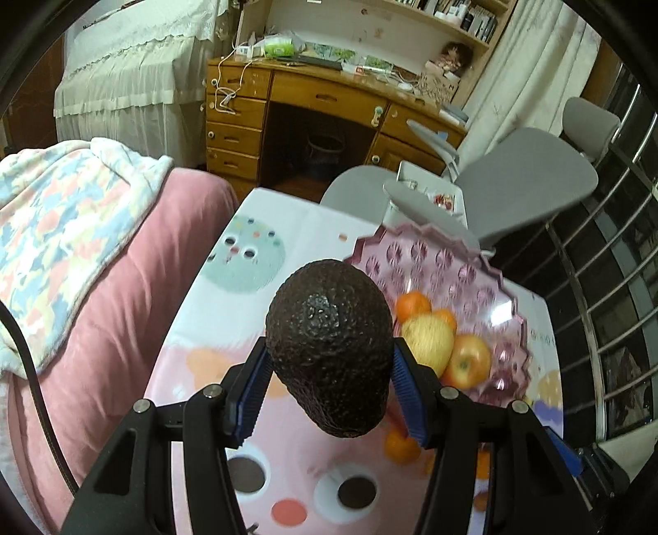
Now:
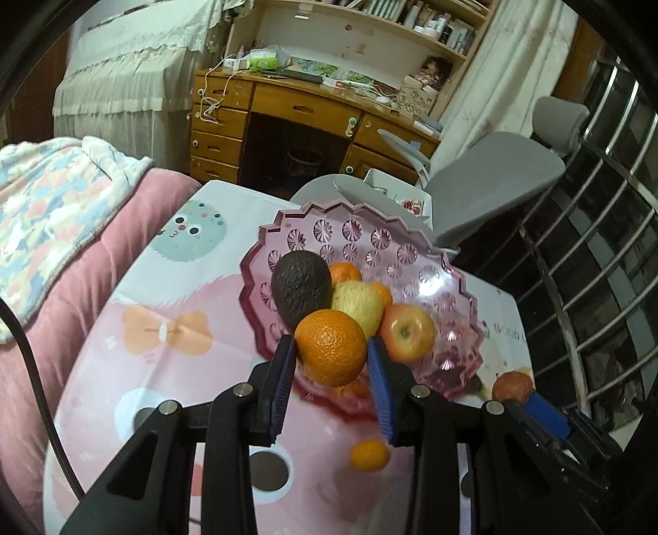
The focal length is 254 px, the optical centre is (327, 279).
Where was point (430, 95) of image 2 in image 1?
[452, 82]
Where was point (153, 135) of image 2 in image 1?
[165, 129]
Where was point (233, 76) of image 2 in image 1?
[249, 64]
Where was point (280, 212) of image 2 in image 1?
[359, 241]
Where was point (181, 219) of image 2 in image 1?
[232, 240]
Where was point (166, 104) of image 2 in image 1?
[177, 96]
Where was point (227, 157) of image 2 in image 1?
[246, 147]
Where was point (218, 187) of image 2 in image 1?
[264, 198]
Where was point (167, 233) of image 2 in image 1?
[219, 258]
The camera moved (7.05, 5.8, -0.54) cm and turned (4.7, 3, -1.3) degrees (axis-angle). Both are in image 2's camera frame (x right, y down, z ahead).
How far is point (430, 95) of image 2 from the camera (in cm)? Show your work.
Same point in image 1: (452, 82)
Lens distortion: too large to triangulate
Depth by eye ≈ 103.0 cm
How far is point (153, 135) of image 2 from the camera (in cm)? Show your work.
Same point in image 1: (165, 129)
Lens distortion: too large to triangulate
Depth by eye ≈ 93.7 cm
